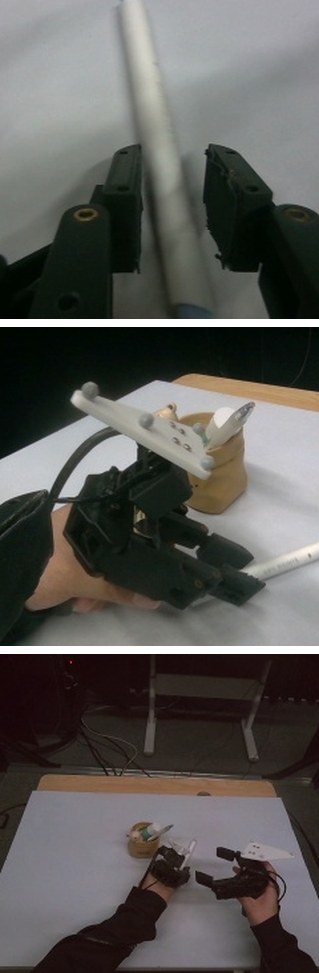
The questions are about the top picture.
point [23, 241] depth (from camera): 9.8 cm
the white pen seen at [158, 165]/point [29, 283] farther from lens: the white pen seen at [158, 165]
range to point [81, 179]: 11.0 cm
